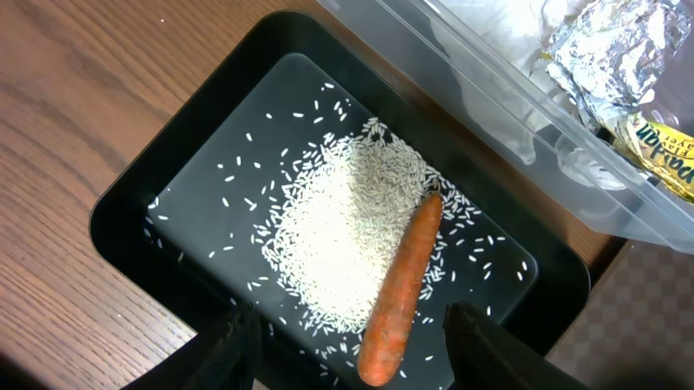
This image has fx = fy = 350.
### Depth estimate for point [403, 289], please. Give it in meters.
The distance from the camera to point [403, 289] is 0.228 m.

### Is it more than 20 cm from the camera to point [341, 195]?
yes

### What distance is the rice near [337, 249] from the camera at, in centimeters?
The rice near [337, 249] is at a depth of 24.8 cm.

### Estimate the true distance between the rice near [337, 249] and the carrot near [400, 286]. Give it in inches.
In the real scene, the rice near [337, 249] and the carrot near [400, 286] are separated by 2.0 in, point to point.

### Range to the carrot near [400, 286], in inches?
From the viewpoint of this photo, the carrot near [400, 286] is 9.0 in away.

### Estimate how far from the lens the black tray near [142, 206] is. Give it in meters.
The z-distance from the camera to the black tray near [142, 206] is 0.235 m.

